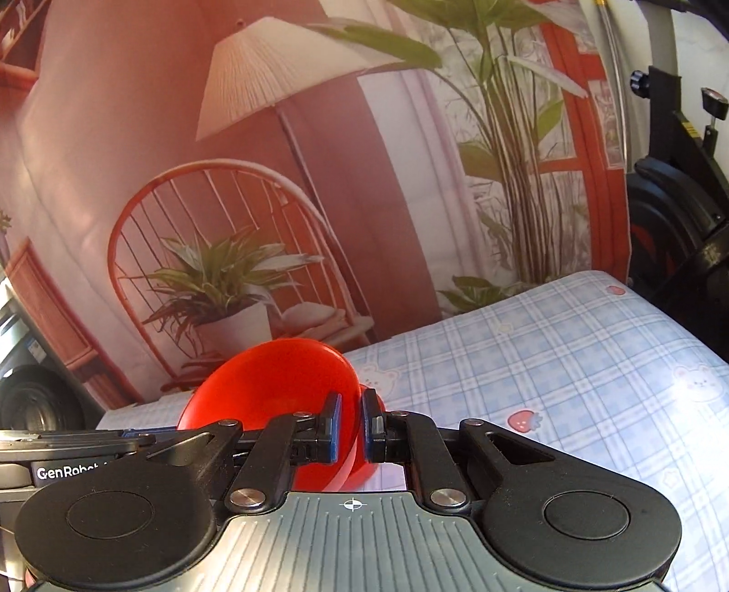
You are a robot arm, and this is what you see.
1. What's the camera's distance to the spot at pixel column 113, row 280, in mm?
The camera is 506 mm from the spot at pixel column 113, row 280.
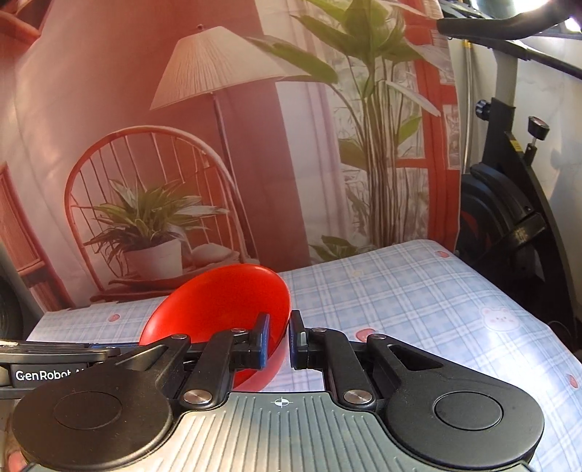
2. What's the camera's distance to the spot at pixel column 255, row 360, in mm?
The camera is 90 mm from the spot at pixel column 255, row 360.
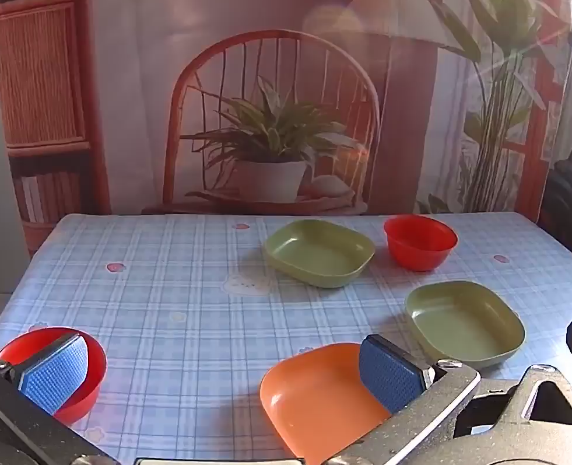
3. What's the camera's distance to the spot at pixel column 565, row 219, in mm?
The camera is 936 mm from the spot at pixel column 565, row 219.
